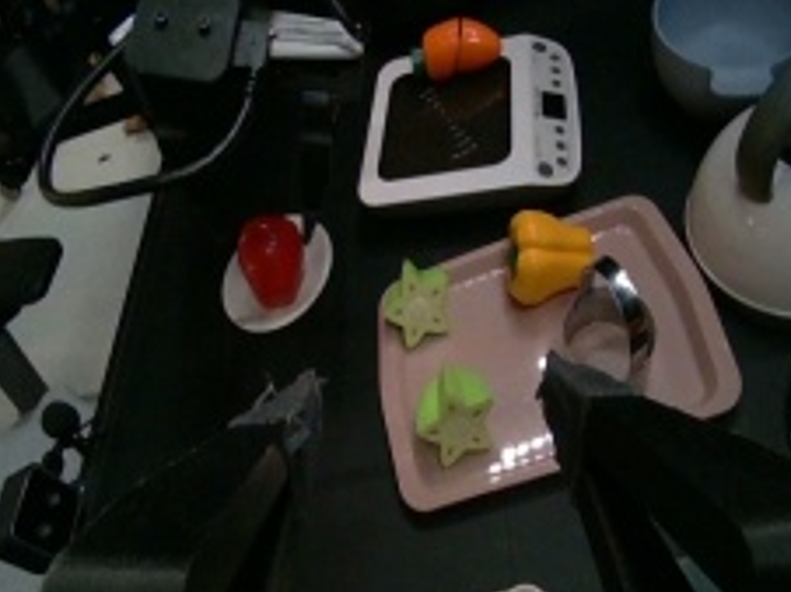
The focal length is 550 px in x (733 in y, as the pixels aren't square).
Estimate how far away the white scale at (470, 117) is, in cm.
46.5
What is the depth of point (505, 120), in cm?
44.9
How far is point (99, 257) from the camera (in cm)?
172.5
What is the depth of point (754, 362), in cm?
33.4
